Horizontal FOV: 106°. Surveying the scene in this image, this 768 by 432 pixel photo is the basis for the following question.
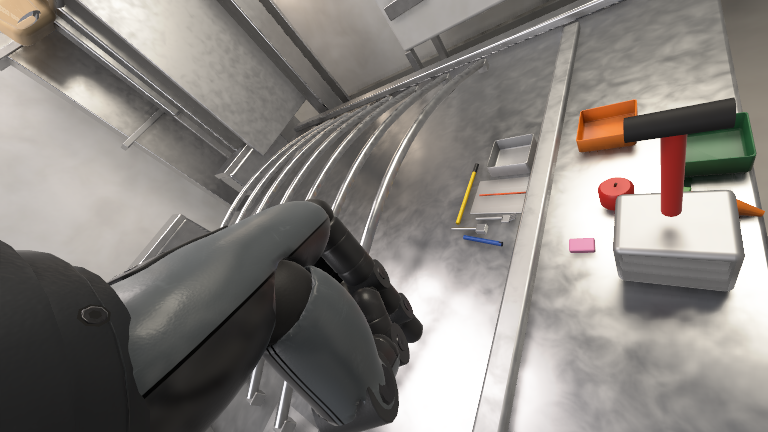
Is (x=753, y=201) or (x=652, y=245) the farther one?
(x=753, y=201)

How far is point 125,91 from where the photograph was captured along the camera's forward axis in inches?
88.84

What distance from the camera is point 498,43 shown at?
1.431 m

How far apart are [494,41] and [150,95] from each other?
7.650 ft

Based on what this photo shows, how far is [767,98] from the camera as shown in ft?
4.197

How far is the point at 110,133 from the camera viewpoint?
2.594 metres

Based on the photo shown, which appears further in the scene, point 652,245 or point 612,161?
point 612,161

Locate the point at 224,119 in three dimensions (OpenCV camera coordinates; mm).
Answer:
(-1211, -733, 2199)

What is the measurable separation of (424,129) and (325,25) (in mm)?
2582

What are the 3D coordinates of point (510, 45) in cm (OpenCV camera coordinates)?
(61.9, -83.4, 141.8)

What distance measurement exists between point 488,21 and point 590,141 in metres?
2.335

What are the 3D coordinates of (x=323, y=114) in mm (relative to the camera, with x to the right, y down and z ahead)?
(-515, -863, 2464)

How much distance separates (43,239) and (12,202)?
32.7 cm

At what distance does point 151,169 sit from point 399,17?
8.704 ft

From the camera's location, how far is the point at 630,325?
56.6 cm

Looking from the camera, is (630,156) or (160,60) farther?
(160,60)

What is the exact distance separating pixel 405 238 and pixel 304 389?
997mm

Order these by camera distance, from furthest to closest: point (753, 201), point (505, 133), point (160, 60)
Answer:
point (160, 60)
point (505, 133)
point (753, 201)

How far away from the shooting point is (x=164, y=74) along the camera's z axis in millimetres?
1955

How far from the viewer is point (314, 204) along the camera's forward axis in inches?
5.08

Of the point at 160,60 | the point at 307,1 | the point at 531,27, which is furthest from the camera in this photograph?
the point at 307,1

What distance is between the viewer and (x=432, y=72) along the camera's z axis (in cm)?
170.3

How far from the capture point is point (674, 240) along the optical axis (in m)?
0.496
